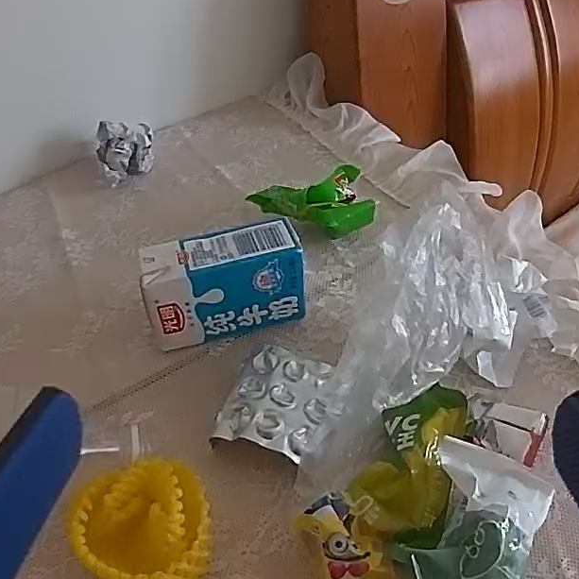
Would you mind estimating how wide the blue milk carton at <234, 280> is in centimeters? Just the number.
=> 7.2
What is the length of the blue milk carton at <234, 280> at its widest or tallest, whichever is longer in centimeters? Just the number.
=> 10.6
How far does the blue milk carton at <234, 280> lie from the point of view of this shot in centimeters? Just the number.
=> 37.3
